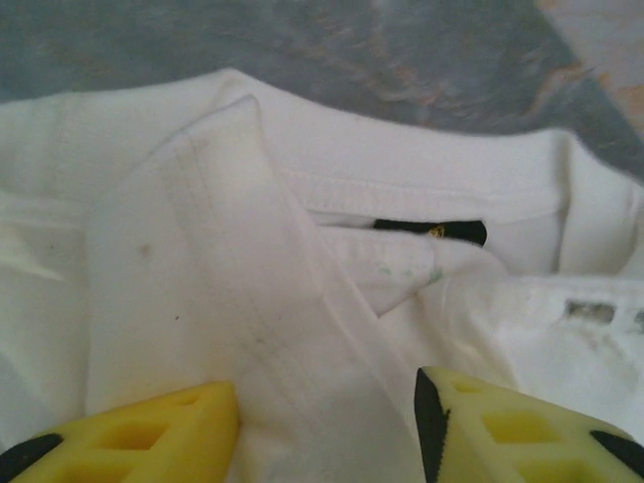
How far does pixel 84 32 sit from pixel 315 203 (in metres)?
0.064

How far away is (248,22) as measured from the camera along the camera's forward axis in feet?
0.331

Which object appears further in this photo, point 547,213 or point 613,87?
point 613,87

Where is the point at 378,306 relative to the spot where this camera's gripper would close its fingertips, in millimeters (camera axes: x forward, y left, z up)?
(13, -15, 17)

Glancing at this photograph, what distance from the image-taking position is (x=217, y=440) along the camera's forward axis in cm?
8.1

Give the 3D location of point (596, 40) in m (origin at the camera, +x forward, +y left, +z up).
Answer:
(0.161, -0.114, 0.083)

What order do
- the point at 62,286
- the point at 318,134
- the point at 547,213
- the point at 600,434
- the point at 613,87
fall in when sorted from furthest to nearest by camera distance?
1. the point at 613,87
2. the point at 547,213
3. the point at 318,134
4. the point at 62,286
5. the point at 600,434

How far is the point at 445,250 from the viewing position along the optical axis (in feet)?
0.381

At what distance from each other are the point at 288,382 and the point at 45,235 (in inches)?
2.33

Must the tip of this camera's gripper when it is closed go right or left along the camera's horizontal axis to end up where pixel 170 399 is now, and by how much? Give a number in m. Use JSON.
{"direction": "left", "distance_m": 0.030}

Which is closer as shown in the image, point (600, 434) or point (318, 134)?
point (600, 434)

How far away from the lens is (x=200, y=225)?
82mm

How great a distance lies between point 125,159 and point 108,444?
57 millimetres

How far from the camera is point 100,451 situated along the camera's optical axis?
0.198 ft

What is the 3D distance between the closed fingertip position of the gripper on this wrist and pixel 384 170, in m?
0.062

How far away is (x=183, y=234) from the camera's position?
82mm

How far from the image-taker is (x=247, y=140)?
87mm

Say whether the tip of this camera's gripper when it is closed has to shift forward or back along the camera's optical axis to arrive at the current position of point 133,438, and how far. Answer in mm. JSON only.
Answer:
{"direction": "back", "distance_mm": 22}

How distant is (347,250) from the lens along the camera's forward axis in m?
0.105

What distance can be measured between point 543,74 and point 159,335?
0.158 m

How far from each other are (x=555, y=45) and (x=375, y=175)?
0.101m

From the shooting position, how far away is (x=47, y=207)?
8.1 cm

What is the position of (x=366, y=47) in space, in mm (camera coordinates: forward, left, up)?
(115, -15, 57)

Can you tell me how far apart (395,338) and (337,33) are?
0.086m

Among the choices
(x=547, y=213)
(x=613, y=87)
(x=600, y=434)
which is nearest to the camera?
(x=600, y=434)

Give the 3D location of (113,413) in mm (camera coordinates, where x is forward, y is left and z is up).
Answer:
(73, 38, -32)

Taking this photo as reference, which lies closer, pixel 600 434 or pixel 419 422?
pixel 600 434
